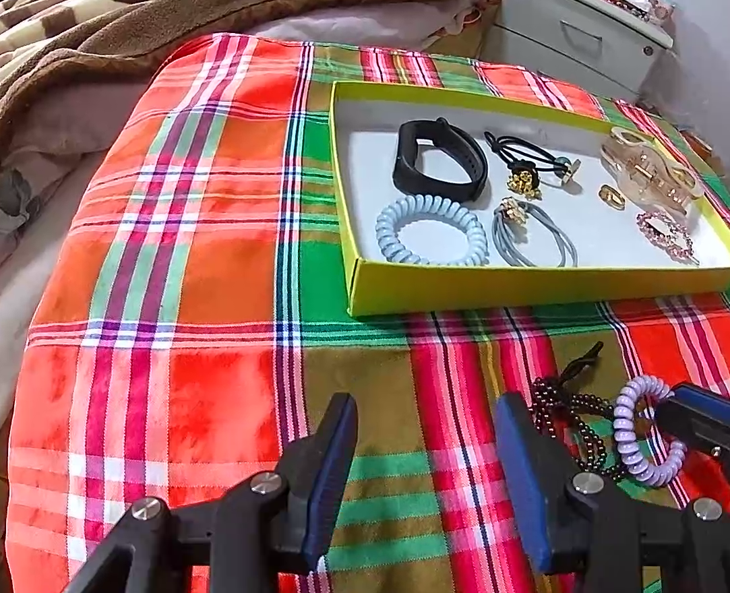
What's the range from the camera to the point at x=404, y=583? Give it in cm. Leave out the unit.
11.3
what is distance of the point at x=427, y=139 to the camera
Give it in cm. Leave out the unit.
24.6
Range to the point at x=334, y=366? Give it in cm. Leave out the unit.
15.5
